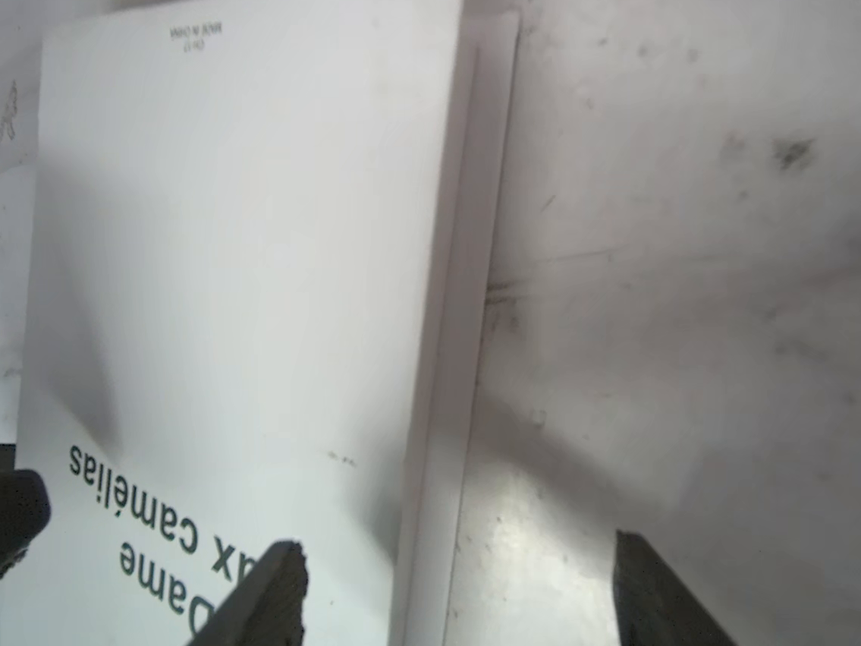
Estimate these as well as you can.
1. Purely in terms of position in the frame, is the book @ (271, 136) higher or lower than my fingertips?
Higher.
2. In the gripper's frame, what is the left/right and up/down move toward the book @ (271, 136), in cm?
Left: 4.3 centimetres, then up: 5.9 centimetres.
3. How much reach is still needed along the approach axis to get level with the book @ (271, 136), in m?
0.064 metres.
